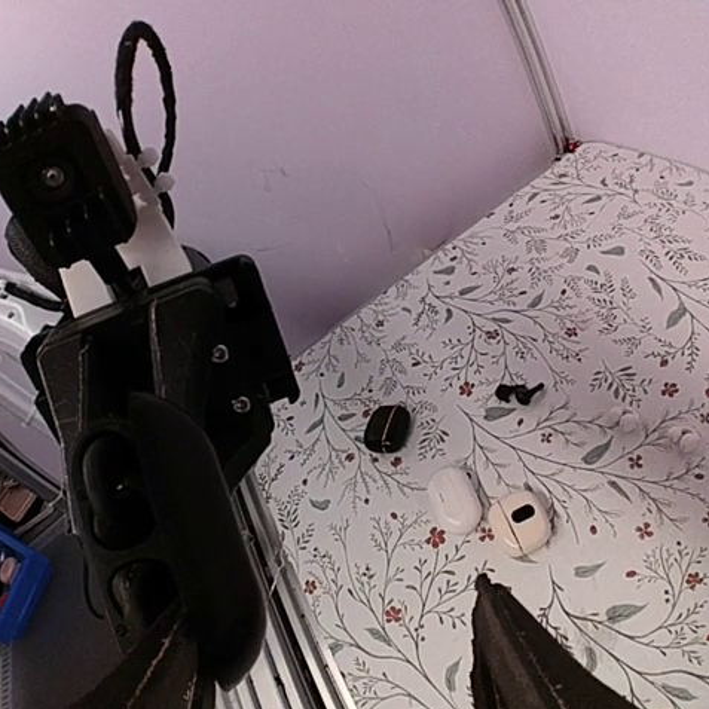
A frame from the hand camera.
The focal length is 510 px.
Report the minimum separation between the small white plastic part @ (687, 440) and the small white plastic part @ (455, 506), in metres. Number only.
0.171
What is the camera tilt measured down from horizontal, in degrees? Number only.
38
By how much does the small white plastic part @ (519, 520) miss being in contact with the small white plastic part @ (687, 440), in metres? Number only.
0.122
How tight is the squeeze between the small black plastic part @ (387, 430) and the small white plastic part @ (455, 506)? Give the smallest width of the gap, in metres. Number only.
0.071
